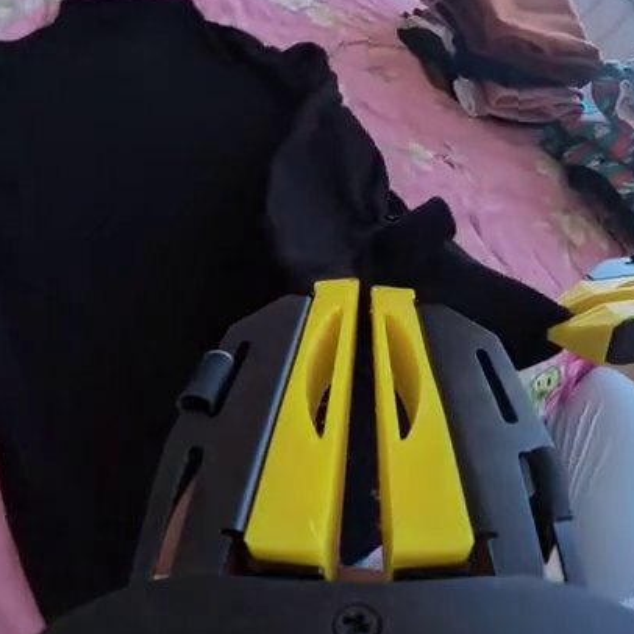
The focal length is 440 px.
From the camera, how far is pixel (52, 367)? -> Looks like 23.5 cm.
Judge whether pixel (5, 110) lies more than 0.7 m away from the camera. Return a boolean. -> False
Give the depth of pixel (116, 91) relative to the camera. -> That's 33.9 cm.
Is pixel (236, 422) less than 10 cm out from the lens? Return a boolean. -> True
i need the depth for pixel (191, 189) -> Close to 33.0 cm.
